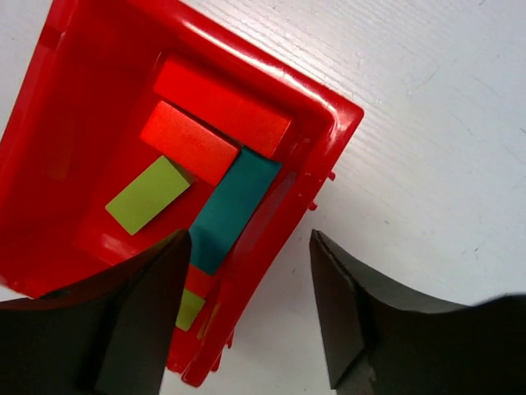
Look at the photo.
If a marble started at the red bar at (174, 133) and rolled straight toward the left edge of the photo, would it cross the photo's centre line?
no
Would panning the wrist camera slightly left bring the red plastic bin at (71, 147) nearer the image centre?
yes
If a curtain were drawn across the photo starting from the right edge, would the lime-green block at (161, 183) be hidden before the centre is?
no
